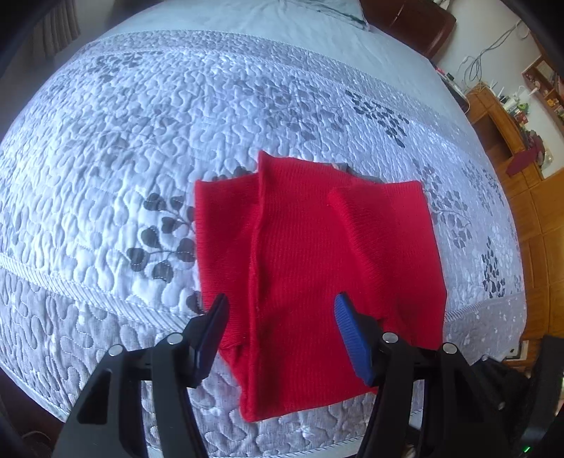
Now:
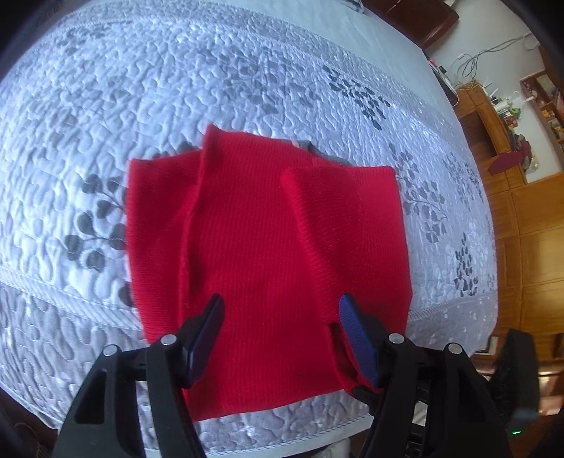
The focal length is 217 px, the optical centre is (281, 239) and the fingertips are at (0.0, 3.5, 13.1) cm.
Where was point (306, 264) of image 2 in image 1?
[358, 270]
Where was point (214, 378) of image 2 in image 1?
[278, 377]
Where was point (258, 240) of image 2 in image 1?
[314, 251]
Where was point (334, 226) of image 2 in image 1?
[377, 236]
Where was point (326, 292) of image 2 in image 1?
[377, 295]
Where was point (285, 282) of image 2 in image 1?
[339, 287]
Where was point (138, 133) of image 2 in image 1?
[193, 158]
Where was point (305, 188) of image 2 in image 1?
[350, 204]
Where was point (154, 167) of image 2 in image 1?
[218, 188]
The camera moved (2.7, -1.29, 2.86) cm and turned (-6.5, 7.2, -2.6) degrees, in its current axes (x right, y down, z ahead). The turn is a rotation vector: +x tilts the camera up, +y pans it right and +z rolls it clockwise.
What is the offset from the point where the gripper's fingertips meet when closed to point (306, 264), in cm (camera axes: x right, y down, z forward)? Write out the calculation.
In image 1: (358, 270)
Lens distortion: too large to triangulate
Depth by eye ≈ 20.4 cm
Right of the camera = (x - centre x) · depth / focal length = (306 - 281) · 20.4 / 217 = 2.4 cm
Down from the camera = (y - centre y) · depth / focal length = (264 - 239) · 20.4 / 217 = 2.4 cm
From the fingertips = (right, down, depth) - fingertips = (2.4, 2.4, 20.4) - (0.0, 3.5, 13.1) = (2.4, -1.1, 7.3) cm
If I closed now, would that point be between the fingertips? no
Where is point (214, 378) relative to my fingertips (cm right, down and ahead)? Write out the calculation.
In image 1: (278, 377)
Lens distortion: too large to triangulate
Depth by eye ≈ 14.6 cm
Right of the camera ≈ -5.5 cm
Down from the camera ≈ 11.4 cm
From the fingertips = (right, down, depth) - fingertips = (-5.5, 11.4, 14.6) - (0.0, 3.5, 13.1) = (-5.5, 7.9, 1.5) cm
If I closed now, would that point be between the fingertips? no
